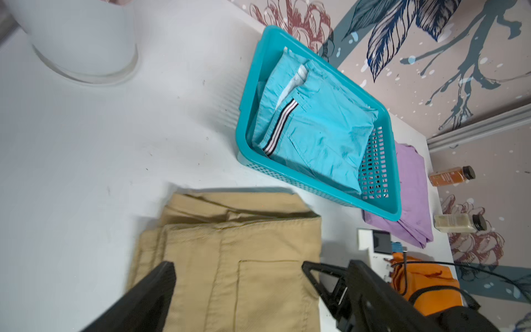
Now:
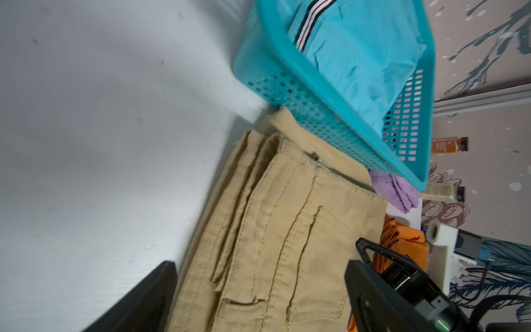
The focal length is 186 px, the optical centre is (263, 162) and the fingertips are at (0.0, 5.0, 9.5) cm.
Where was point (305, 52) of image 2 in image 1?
[280, 140]
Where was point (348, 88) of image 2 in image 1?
[320, 152]
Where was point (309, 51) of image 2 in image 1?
[284, 138]
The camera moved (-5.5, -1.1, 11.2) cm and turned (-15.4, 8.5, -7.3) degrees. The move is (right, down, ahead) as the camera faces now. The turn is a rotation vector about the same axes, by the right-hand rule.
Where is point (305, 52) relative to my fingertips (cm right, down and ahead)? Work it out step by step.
Match in image 1: (280, 140)
Lens distortion: small
With the camera's turn undone = (280, 140) rotated by (15.4, -8.5, 7.3) degrees = (259, 87)
Disparity in x = 259 - 305 = -46 px
Pixels from centre = 259 - 263 = -4 px
Depth = (focal length * move right - pixels from centre * move ahead) / disparity = (186 * (-5.5) - (-4) * 11.2) / (-46) = (-1023 - (-44.8)) / (-46) = -978.2 / (-46) = 21.3 cm
Right of the camera: about 4.8 cm
Down from the camera: about -11.9 cm
Offset = (right, down, depth) - fingertips = (4.8, -11.9, 21.3) - (0.0, 5.0, 9.5) = (4.8, -16.9, 11.8) cm
Would the fingertips close on that exact spot? no
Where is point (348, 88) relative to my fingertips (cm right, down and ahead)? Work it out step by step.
Match in image 1: (320, 152)
Lens distortion: small
With the camera's turn undone = (320, 152) rotated by (15.4, -8.5, 7.3) degrees = (297, 107)
Disparity in x = 297 - 348 = -51 px
Pixels from centre = 297 - 263 = 34 px
Depth = (focal length * move right - pixels from centre * move ahead) / disparity = (186 * (-5.5) - 34 * 11.2) / (-51) = (-1023 - 380.8) / (-51) = -1403.8 / (-51) = 27.5 cm
Right of the camera: about 12.7 cm
Down from the camera: about -10.4 cm
Offset = (right, down, depth) - fingertips = (12.7, -10.4, 27.5) - (0.0, 5.0, 9.5) = (12.7, -15.4, 18.0) cm
Would the fingertips close on that exact spot? no
